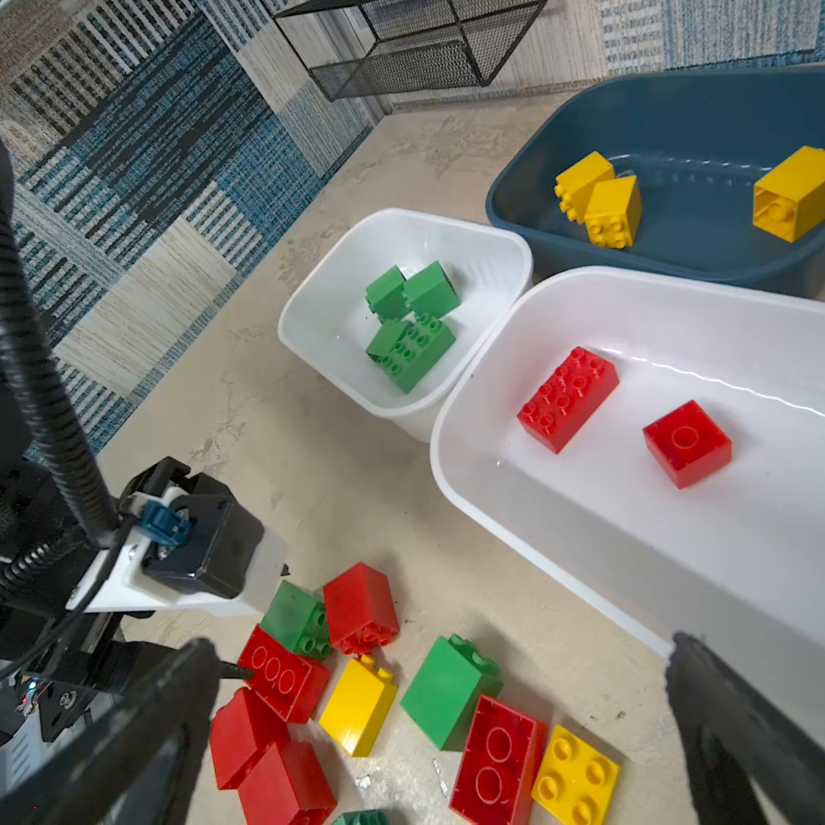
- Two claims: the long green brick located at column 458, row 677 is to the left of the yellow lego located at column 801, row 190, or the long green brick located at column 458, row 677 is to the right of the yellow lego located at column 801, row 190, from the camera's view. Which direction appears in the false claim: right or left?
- Right
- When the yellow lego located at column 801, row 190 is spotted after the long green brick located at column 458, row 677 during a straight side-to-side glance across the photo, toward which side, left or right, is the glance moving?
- Right
